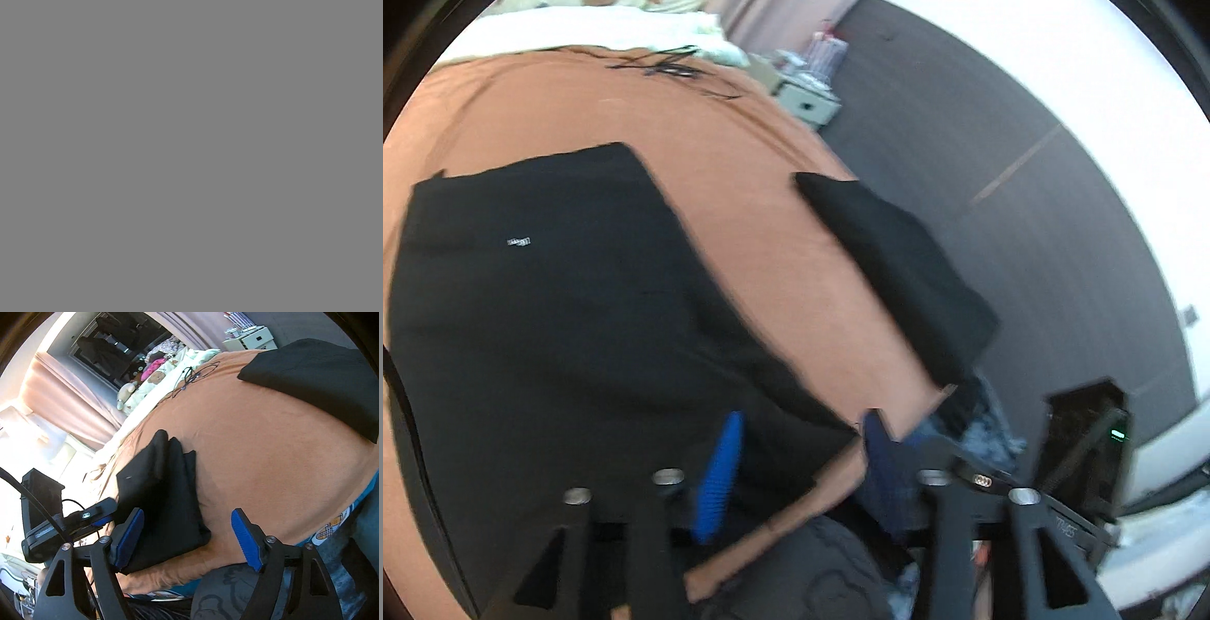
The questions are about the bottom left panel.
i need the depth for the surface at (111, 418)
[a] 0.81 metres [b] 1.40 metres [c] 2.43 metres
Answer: b
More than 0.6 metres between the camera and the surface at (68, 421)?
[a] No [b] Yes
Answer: b
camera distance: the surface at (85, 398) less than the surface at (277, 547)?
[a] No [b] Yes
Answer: a
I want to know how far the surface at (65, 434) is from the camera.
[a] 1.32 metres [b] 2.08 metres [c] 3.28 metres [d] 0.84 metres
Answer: a
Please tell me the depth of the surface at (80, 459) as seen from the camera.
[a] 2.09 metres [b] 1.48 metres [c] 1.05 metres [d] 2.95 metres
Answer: b
